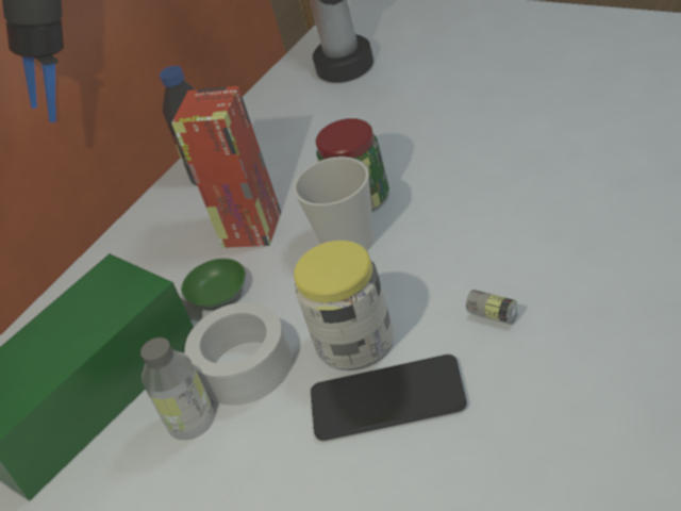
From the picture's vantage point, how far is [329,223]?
46.81 inches

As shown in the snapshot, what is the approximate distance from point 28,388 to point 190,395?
171 mm

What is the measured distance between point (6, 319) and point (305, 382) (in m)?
0.654

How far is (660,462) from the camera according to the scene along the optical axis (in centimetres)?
93.2

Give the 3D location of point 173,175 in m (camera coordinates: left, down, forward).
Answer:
(0.238, -0.115, 1.461)

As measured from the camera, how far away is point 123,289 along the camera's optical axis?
3.755ft

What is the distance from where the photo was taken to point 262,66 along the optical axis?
1945 millimetres

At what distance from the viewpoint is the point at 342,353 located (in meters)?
1.082

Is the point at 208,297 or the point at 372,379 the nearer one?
the point at 372,379

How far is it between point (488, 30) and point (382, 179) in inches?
16.16

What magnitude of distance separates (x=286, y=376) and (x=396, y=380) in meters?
0.128

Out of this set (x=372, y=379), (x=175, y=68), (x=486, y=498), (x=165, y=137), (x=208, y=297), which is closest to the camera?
(x=486, y=498)

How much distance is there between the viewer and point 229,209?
1261 millimetres

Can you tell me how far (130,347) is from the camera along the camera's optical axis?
1.114 meters

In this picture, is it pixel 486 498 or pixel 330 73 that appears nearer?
pixel 486 498

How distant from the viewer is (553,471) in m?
0.951

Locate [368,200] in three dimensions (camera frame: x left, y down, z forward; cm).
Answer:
(-3.3, -6.5, 120.2)

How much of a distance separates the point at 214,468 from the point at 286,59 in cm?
79.7

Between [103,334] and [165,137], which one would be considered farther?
[165,137]

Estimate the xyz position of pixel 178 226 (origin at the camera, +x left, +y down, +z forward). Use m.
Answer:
(0.217, -0.039, 1.367)

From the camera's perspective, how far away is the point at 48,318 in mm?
1135

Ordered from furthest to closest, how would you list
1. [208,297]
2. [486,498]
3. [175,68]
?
[175,68]
[208,297]
[486,498]

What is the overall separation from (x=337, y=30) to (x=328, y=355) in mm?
600
